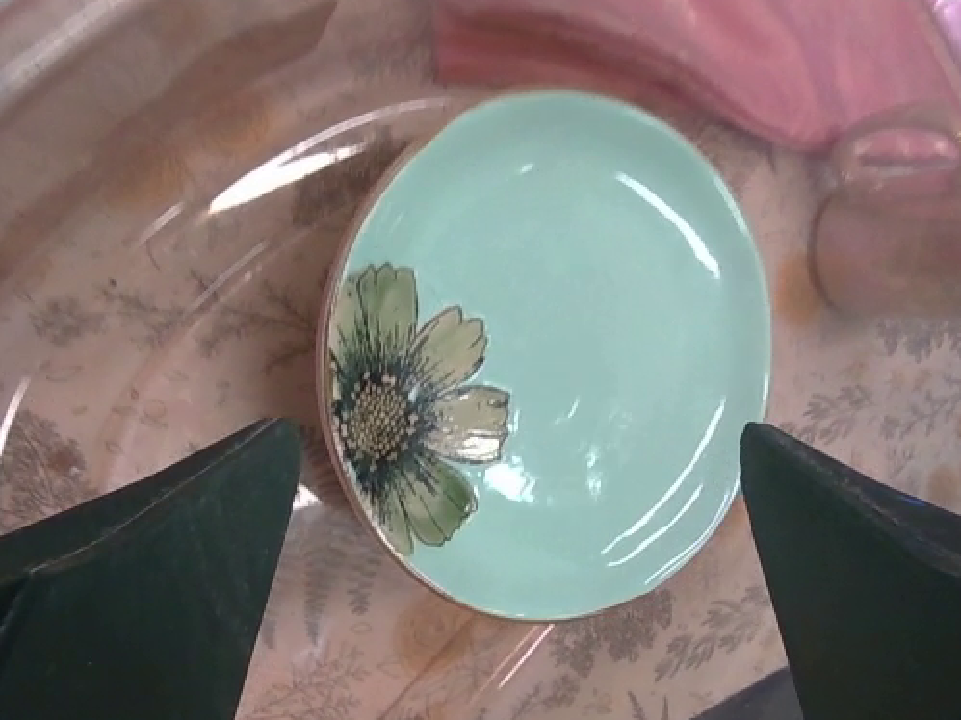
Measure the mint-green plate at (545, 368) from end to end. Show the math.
True span: about 19.2 cm
Opposite edges: (545, 91), (545, 618)
Apparent span = 618 - 91 = 527 px
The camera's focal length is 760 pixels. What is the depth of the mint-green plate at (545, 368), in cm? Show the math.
Distance = focal length * true span / apparent span = 760 * 19.2 / 527 = 27.7 cm
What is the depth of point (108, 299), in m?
0.273
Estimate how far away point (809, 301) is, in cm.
46.6
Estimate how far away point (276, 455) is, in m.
0.139
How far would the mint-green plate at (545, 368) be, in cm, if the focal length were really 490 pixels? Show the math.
Distance = focal length * true span / apparent span = 490 * 19.2 / 527 = 17.9 cm
